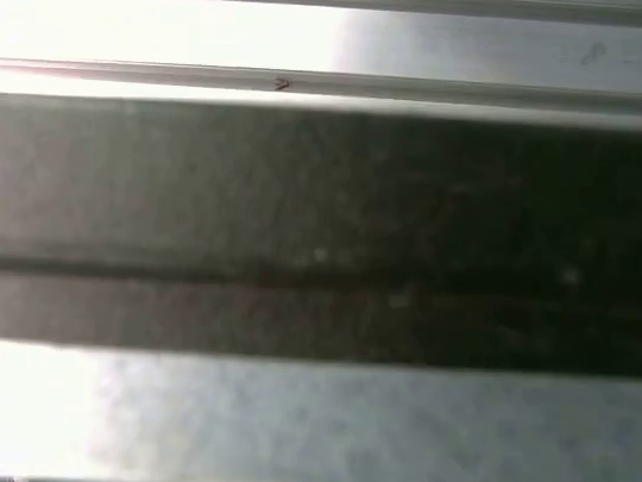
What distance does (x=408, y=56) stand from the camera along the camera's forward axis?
0.669 ft

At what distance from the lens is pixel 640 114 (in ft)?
0.67

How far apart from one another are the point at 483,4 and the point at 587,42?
4.8cm

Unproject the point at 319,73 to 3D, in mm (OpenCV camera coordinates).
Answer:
(-1, -73, 204)

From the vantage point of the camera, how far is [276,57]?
0.20 m

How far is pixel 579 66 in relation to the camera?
0.20 metres

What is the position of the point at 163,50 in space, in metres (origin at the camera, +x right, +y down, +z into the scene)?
(-0.069, -0.083, 0.202)

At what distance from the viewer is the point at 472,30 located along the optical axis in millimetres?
205

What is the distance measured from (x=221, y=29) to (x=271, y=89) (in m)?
0.03

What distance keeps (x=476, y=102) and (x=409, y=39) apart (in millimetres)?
40

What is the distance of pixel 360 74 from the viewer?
0.20 meters

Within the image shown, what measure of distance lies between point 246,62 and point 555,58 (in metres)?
0.13

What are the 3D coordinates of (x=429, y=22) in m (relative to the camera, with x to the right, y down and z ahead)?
(0.047, -0.095, 0.205)

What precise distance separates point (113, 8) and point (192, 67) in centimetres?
4.4

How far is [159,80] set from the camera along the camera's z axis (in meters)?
0.20

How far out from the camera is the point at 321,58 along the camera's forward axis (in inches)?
8.01

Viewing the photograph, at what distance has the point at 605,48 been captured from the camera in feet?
0.68
